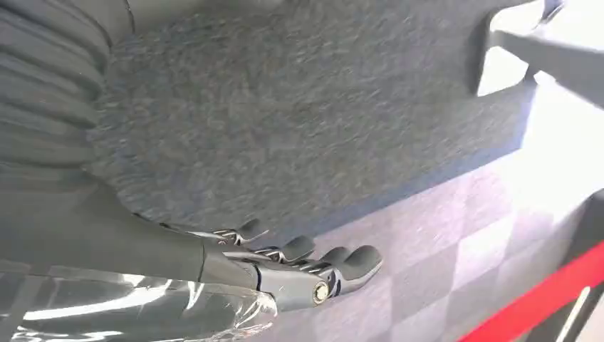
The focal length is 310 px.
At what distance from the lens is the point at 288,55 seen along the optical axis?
100.7cm

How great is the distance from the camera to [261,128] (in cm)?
106.7

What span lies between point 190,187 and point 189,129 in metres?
0.202

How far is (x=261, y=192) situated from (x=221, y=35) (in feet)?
1.811

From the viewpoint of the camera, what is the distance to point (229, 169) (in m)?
1.073

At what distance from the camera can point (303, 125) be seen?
1.136 m

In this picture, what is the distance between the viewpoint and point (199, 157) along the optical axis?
1.008 m

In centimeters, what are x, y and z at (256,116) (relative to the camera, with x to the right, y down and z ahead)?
(-15.7, -19.1, 104.0)

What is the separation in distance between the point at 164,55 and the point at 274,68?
0.331m

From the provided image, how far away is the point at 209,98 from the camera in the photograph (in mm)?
951

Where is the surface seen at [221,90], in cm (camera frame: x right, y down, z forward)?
(-25.4, -25.7, 95.9)

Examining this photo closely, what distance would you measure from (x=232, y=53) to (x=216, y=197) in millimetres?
485

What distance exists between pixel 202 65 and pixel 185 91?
0.300 ft

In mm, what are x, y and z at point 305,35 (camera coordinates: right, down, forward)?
(11, -453, 1008)

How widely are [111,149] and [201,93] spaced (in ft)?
1.001

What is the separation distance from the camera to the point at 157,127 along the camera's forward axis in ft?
3.017

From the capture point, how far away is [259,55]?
96.8 centimetres

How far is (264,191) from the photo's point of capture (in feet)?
3.840
